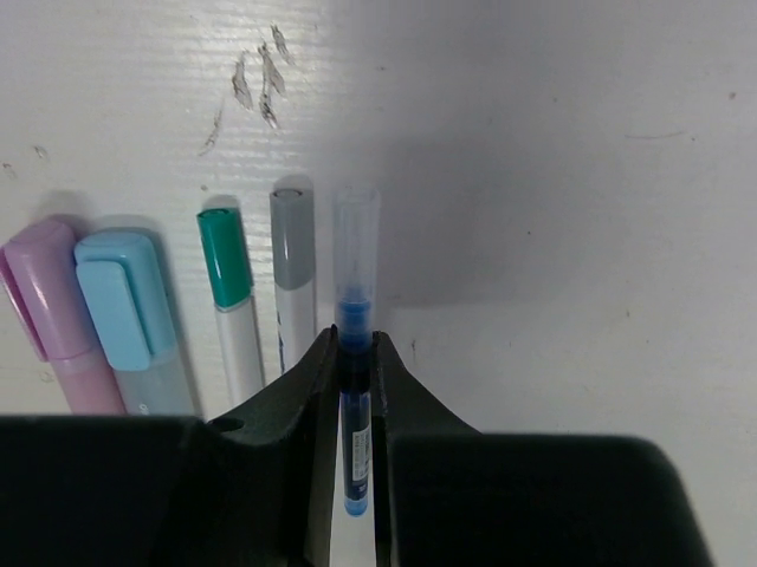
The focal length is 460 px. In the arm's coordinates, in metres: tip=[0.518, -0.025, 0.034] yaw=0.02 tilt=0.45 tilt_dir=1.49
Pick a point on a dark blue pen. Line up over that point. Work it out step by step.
Dark blue pen: pixel (355, 408)
Where the gripper would land: (358, 341)
Error right in the image ≈ -0.001 m
Error up in the image ≈ -0.015 m
Image right, in the arm's axes = (cos(yaw), sin(yaw)) = (cos(0.02), sin(0.02)) = (1.000, 0.020)
Image up, in the arm's axes = (-sin(yaw), cos(yaw)) = (-0.020, 1.000)
Move = error right × image right + error up × image up = -0.001 × (1.000, 0.020) + (-0.015) × (-0.020, 1.000) = (-0.001, -0.015) m
Goal = tip + move = (0.518, -0.025) + (-0.001, -0.015) = (0.517, -0.040) m
Distance to move = √((-0.001)² + (-0.015)²) = 0.015 m
Lined up before moving (within 0.02 m)? 0.015 < 0.02, so yes
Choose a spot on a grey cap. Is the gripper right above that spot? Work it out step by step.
Grey cap: pixel (293, 236)
Where the gripper would land: (358, 341)
Error right in the image ≈ -0.020 m
Error up in the image ≈ 0.029 m
Image right, in the arm's axes = (cos(yaw), sin(yaw)) = (cos(0.02), sin(0.02)) = (1.000, 0.020)
Image up, in the arm's axes = (-sin(yaw), cos(yaw)) = (-0.020, 1.000)
Move = error right × image right + error up × image up = -0.020 × (1.000, 0.020) + 0.029 × (-0.020, 1.000) = (-0.021, 0.029) m
Goal = tip + move = (0.518, -0.025) + (-0.021, 0.029) = (0.497, 0.004) m
Distance to move = √((-0.021)² + 0.029²) = 0.036 m
Lined up (within 0.02 m)? 0.036 ≥ 0.02, so no
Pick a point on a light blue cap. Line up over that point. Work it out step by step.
Light blue cap: pixel (117, 313)
Where the gripper would land: (358, 341)
Error right in the image ≈ -0.076 m
Error up in the image ≈ 0.010 m
Image right, in the arm's axes = (cos(yaw), sin(yaw)) = (cos(0.02), sin(0.02)) = (1.000, 0.020)
Image up, in the arm's axes = (-sin(yaw), cos(yaw)) = (-0.020, 1.000)
Move = error right × image right + error up × image up = -0.076 × (1.000, 0.020) + 0.010 × (-0.020, 1.000) = (-0.076, 0.008) m
Goal = tip + move = (0.518, -0.025) + (-0.076, 0.008) = (0.442, -0.017) m
Distance to move = √((-0.076)² + 0.008²) = 0.076 m
Lined up before moving (within 0.02 m)? 0.076 ≥ 0.02, so no
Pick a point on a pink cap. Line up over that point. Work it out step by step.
Pink cap: pixel (47, 301)
Where the gripper would land: (358, 341)
Error right in the image ≈ -0.094 m
Error up in the image ≈ 0.016 m
Image right, in the arm's axes = (cos(yaw), sin(yaw)) = (cos(0.02), sin(0.02)) = (1.000, 0.020)
Image up, in the arm's axes = (-sin(yaw), cos(yaw)) = (-0.020, 1.000)
Move = error right × image right + error up × image up = -0.094 × (1.000, 0.020) + 0.016 × (-0.020, 1.000) = (-0.094, 0.014) m
Goal = tip + move = (0.518, -0.025) + (-0.094, 0.014) = (0.424, -0.011) m
Distance to move = √((-0.094)² + 0.014²) = 0.095 m
Lined up before moving (within 0.02 m)? 0.095 ≥ 0.02, so no
